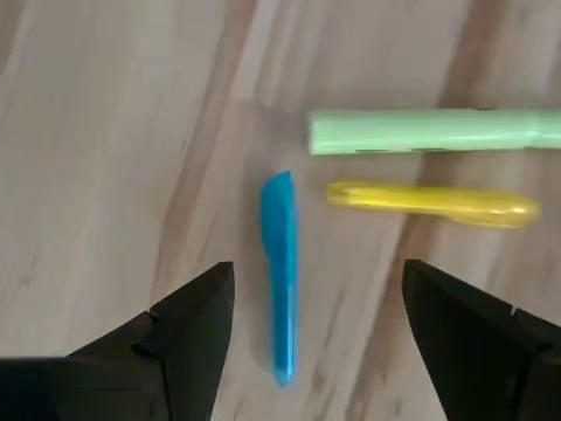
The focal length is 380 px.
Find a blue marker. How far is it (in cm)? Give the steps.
Position in the image: (276, 194)
Endpoints: (276, 176), (289, 384)
Span in pixels = sqrt((289 - 276)^2 + (384 - 176)^2) = 208 px
Physical span: about 9.0 cm
Distance from the camera = focal length * physical span / span in pixels = 380 * 9.0 / 208 = 16.4 cm
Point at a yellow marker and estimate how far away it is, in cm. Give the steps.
Position in the image: (486, 208)
Endpoints: (327, 190), (538, 213)
Span in pixels = sqrt((538 - 327)^2 + (213 - 190)^2) = 212 px
Physical span: about 9.2 cm
Distance from the camera = focal length * physical span / span in pixels = 380 * 9.2 / 212 = 16.5 cm
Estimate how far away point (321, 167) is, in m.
0.166
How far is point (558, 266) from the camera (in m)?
0.169
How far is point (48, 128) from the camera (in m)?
0.162
